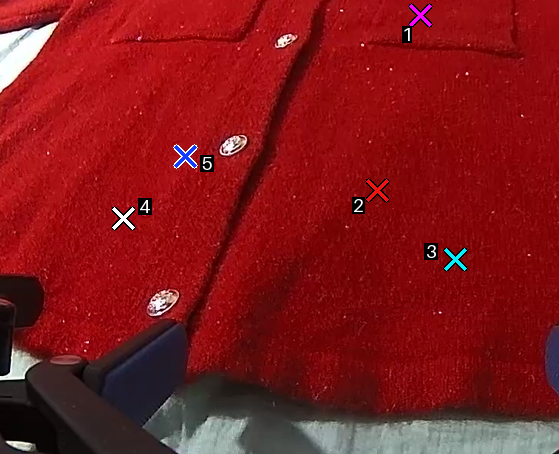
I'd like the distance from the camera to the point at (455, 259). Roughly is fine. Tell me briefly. It's about 25cm away.
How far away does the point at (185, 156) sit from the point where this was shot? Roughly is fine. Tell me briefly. Approximately 31cm.
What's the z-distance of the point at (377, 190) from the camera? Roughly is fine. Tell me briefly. Somewhere near 28cm.
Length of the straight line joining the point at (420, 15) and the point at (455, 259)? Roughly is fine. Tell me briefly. Roughly 22cm.
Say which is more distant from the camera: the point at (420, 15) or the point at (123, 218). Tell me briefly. I'd go with the point at (420, 15).
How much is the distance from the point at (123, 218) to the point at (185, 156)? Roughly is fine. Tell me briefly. Best guess: 5cm.
